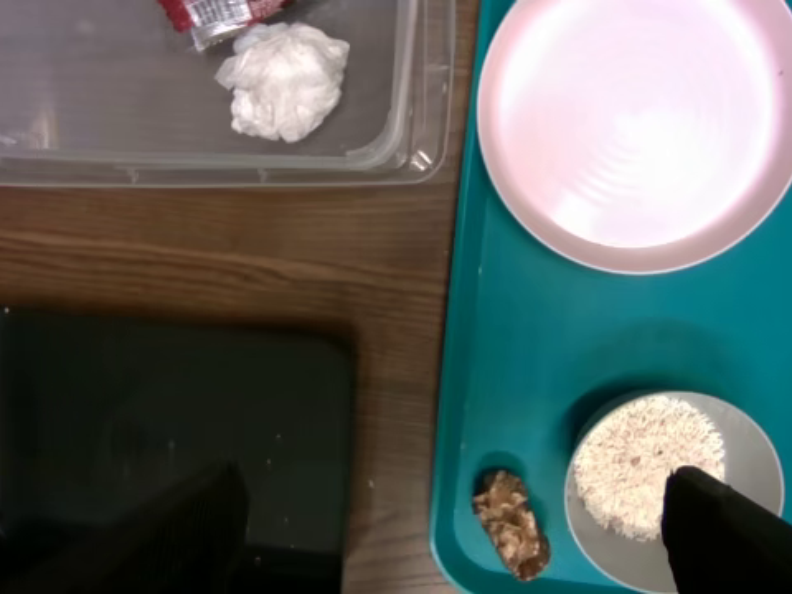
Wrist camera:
Horizontal and vertical move so the jaws point at the white plate at 647,93, in inches? Roughly is fine. Leave out the unit. Positive means right and up.
=> (4, 2)
Horizontal and vertical move so the jaws point at the white tissue at 284,68, in inches? Roughly is fine. Leave out the unit. Use signs: + is right and up.
=> (-4, 2)
Is the teal tray at 758,329 at a distance of less than 6 in from the tips of the gripper fingers?
=> No
Along the tool's pointing axis, how far past the tip is the white tissue at 284,68, in inches? Roughly is fine. Leave out the unit.
=> 10
Report the distance the white plate at 647,93 lies ahead of the fingertips along the gripper's heading. Give it in inches. Roughly is fine. Leave out the unit.
=> 11
